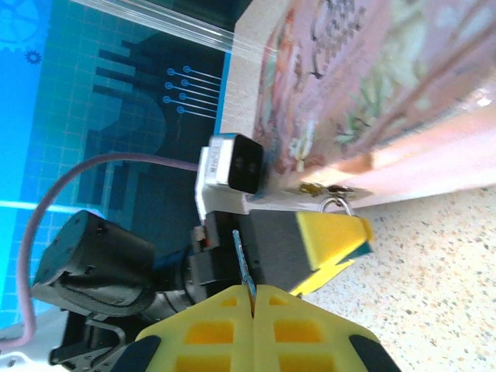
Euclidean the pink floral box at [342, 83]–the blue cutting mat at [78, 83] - 72.2 cm
